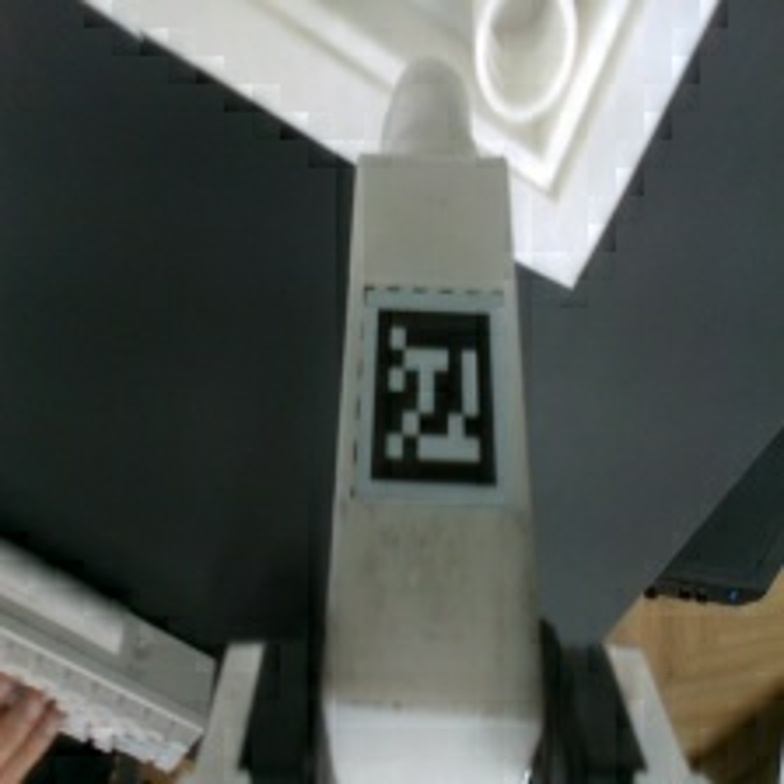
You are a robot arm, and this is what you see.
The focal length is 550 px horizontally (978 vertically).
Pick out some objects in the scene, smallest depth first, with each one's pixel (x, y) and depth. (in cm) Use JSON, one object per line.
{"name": "white plastic tray", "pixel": [330, 71], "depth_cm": 18.7}
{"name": "white keyboard", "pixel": [117, 680], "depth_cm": 38.5}
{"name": "black electronic device", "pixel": [736, 554], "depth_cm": 76.2}

